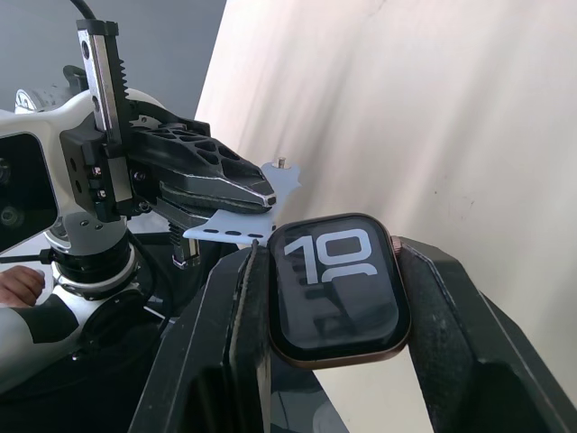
distance between the surface at <238, 94> and the watch at <336, 287>	42.1cm
depth of the surface at <238, 94>	46.2cm
farther of the watch at <336, 287> and the surface at <468, 106>	the surface at <468, 106>
the surface at <222, 39> distance from viewpoint	61.1cm
lens-to-surface at <339, 305> distance	8.4cm
the surface at <235, 101> or the surface at <431, 340> in front	the surface at <431, 340>
distance from camera to the surface at <527, 18>	13.7cm
